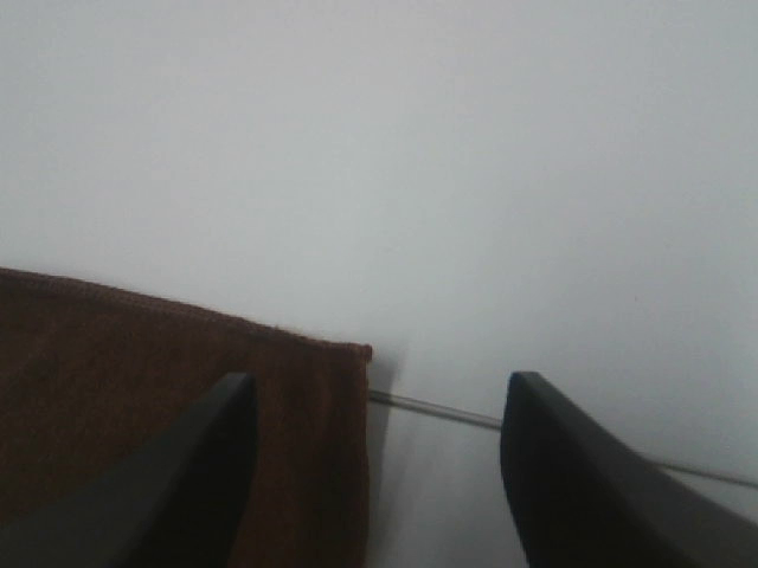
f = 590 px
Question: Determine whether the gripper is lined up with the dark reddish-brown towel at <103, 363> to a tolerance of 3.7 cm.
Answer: No

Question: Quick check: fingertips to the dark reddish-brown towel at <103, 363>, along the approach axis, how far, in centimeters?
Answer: 6.1 cm

